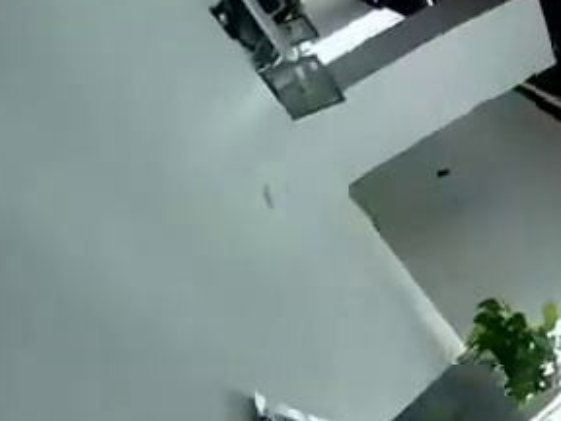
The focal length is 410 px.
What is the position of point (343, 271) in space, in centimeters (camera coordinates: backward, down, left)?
(-64.5, 9.7, -10.0)

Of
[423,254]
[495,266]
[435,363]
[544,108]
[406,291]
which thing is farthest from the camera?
[544,108]

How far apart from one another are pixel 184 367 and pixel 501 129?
3.946 meters

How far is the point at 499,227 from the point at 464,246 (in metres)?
0.321

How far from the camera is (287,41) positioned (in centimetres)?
301.5

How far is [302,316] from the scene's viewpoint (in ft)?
1.339

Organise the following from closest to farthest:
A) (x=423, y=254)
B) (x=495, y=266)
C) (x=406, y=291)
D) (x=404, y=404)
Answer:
(x=404, y=404) < (x=406, y=291) < (x=495, y=266) < (x=423, y=254)

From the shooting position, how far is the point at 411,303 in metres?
1.108

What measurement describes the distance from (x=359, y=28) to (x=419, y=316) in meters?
5.384

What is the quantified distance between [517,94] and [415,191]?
63.10 inches

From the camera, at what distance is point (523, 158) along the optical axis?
3.097 m

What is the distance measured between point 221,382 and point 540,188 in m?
3.349

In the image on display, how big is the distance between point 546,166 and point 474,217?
2.639 ft

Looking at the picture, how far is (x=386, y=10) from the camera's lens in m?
5.457

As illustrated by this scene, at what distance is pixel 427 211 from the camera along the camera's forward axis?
3.321 m

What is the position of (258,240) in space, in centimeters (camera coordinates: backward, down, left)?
(-43.2, 3.1, 2.4)

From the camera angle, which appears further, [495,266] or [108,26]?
[495,266]

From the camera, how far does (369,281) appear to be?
0.772 metres

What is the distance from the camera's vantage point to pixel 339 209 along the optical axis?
3.104 feet

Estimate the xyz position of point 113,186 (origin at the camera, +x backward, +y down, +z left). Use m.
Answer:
(-0.266, -0.018, 0.116)

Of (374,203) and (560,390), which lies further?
(374,203)

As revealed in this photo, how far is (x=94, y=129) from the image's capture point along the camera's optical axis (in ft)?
0.913
